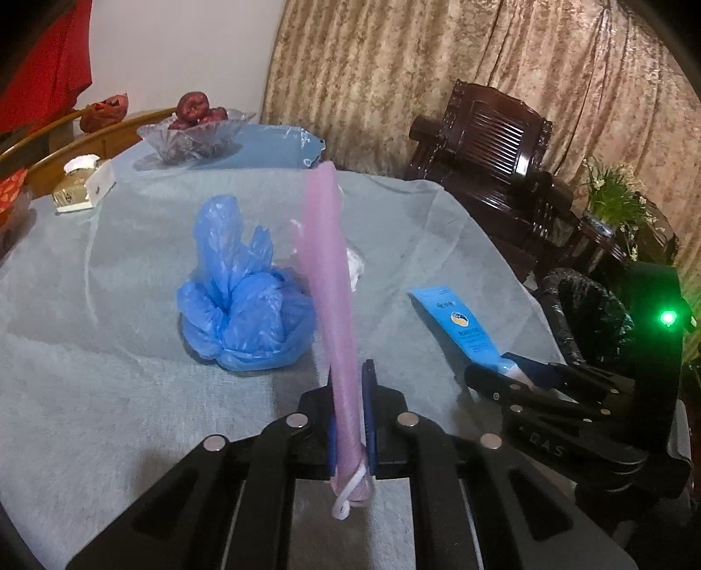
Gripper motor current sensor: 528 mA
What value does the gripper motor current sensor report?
The gripper motor current sensor reports 528 mA.
Guess how far the crumpled blue plastic bag at x=246, y=307 is from the lens. I need it in inches. Number only.
6.2
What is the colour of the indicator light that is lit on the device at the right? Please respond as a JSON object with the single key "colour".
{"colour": "green"}
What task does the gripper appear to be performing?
The gripper appears to be picking up or moving a long pink object with a white cord at its end above the table.
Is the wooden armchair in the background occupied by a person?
No, it is unoccupied.
between the surface at x=292, y=83 and the surface at x=515, y=293 which is further from camera
surface at x=292, y=83
